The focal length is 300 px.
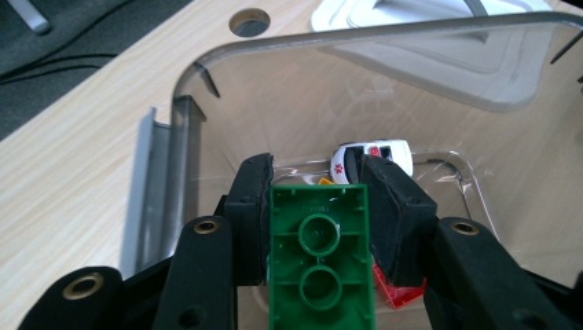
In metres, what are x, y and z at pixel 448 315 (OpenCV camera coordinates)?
(0.035, 0.033, 0.065)

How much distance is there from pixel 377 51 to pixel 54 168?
1.013ft

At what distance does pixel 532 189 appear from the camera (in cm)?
25.7

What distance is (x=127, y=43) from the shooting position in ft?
4.022

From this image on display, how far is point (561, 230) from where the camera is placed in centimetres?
24.1

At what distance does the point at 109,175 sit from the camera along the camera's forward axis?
28.0 cm

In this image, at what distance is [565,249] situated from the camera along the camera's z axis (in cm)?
23.5

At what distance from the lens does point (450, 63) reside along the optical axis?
0.185 metres

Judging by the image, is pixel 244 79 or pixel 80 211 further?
pixel 80 211

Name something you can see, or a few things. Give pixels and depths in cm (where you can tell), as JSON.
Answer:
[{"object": "green two-stud brick", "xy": [319, 253], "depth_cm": 8.2}, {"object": "white toy car", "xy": [374, 153]}]

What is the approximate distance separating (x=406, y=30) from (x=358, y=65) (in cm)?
3.2

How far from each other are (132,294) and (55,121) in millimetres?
332

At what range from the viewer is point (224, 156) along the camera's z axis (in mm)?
199

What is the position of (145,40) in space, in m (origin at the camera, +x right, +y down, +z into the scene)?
(-0.174, -0.148, 0.352)

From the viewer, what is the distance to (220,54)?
0.162m

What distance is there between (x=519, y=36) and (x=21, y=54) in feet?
5.491

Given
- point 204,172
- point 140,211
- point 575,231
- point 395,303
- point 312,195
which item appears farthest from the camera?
point 575,231

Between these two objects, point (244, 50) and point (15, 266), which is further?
point (15, 266)
